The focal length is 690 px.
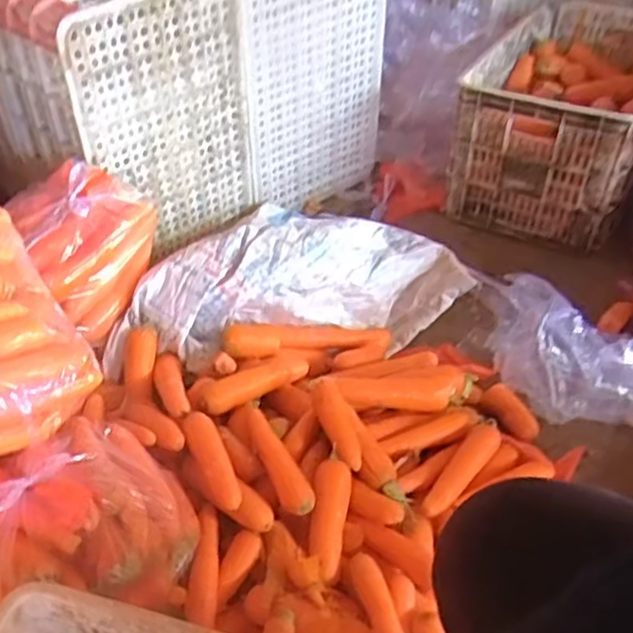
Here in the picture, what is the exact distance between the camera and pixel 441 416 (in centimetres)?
109.6

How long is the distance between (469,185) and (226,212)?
0.56 meters

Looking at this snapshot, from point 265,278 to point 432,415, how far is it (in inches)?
13.91

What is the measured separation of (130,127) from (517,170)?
2.696 feet

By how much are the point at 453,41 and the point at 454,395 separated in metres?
1.18

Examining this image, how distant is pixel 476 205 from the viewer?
1702 mm

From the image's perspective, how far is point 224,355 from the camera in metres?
1.12

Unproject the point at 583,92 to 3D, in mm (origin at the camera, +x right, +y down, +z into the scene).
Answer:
(585, -479, 1731)

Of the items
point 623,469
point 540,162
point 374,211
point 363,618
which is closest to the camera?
point 363,618

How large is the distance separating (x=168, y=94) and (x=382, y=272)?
520 millimetres

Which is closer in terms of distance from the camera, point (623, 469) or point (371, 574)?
point (371, 574)

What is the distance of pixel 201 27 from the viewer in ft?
4.45

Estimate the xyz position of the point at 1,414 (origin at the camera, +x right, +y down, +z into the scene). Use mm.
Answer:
(-341, 105, 708)

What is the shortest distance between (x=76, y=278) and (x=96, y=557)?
1.740 feet

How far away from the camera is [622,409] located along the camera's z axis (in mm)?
1165

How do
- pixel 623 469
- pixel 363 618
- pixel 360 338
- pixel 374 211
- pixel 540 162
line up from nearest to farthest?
pixel 363 618 → pixel 623 469 → pixel 360 338 → pixel 540 162 → pixel 374 211

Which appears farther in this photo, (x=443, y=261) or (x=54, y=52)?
(x=443, y=261)

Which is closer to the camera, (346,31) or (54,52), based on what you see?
(54,52)

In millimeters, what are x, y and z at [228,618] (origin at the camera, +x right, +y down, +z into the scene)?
(-113, 393, 839)

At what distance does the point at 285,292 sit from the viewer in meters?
1.20

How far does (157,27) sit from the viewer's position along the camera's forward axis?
129.3 cm

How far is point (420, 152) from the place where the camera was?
177.3 centimetres

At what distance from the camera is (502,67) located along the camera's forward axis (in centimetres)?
176.0
